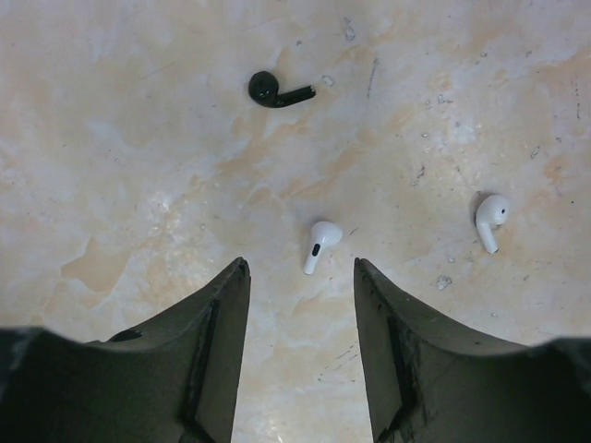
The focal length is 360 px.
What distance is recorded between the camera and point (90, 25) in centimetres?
17.5

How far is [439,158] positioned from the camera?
7.47 inches

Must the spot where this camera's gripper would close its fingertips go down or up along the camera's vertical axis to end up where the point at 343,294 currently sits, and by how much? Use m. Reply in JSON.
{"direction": "down", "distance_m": 0.023}

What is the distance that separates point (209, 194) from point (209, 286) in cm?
9.3

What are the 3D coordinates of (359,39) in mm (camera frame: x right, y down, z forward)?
(29, -90, 176)

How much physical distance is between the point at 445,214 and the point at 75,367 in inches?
7.47

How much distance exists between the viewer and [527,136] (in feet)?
0.61

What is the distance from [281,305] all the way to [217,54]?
14.0 cm

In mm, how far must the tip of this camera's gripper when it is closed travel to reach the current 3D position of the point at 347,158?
71

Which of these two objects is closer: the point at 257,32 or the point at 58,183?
the point at 257,32

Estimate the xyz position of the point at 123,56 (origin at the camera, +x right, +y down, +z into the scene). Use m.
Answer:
(-0.088, -0.083, 0.179)

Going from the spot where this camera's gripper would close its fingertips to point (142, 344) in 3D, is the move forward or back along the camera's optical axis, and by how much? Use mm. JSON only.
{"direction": "back", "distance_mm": 84}

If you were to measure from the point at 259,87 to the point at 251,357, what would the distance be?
0.16 metres

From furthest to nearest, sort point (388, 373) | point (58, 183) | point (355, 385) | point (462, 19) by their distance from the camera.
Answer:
1. point (355, 385)
2. point (58, 183)
3. point (462, 19)
4. point (388, 373)

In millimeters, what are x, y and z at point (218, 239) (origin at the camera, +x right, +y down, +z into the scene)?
(-46, 10, 203)

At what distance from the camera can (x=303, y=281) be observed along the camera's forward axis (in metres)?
0.21

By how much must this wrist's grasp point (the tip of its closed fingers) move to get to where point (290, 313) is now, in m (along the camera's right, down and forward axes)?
(-0.007, 0.035, 0.065)

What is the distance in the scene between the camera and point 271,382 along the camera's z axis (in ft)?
0.75

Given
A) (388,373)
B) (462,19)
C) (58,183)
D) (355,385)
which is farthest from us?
(355,385)

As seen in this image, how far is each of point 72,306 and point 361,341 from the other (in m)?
0.18

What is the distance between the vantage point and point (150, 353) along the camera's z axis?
56 mm

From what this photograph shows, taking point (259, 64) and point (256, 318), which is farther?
point (256, 318)

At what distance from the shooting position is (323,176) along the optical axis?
0.19 m

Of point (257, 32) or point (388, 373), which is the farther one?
point (257, 32)

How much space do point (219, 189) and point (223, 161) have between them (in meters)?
0.01

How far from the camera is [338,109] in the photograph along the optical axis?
0.18m

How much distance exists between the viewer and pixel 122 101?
18.4 cm
